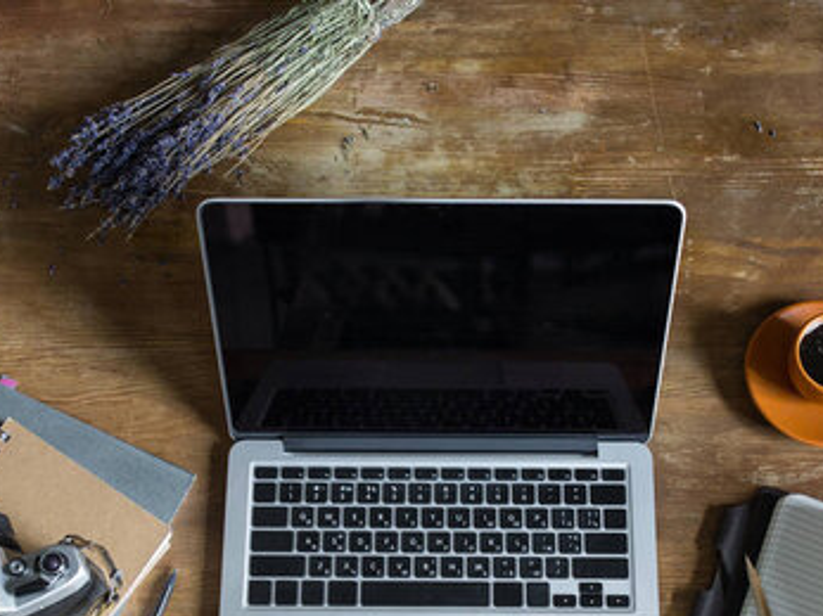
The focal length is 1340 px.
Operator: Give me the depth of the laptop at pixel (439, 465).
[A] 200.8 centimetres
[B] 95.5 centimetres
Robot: B
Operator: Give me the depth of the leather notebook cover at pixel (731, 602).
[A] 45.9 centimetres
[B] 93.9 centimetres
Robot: B
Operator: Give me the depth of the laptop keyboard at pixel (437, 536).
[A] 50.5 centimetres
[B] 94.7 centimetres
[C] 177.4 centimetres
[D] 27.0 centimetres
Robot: B
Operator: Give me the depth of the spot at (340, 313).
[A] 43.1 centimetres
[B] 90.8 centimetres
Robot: B
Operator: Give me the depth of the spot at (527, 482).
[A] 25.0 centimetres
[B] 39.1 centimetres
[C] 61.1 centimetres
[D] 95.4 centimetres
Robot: D
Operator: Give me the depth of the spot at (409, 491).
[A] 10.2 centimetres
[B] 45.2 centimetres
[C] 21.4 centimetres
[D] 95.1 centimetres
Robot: D
